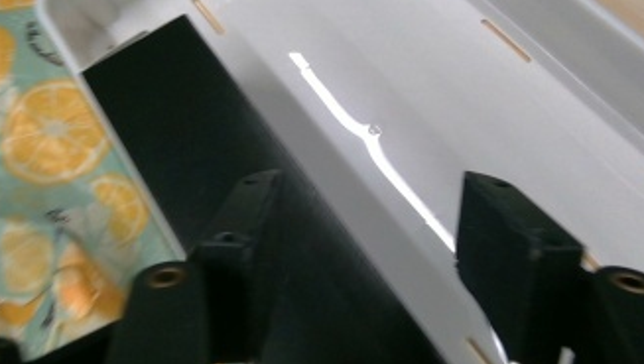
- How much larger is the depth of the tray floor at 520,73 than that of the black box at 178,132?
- roughly 3.3 cm
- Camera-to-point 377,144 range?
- roughly 21.1 cm
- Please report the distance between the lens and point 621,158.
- roughly 19.9 cm
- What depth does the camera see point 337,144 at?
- roughly 21.3 cm
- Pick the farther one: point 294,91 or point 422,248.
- point 294,91
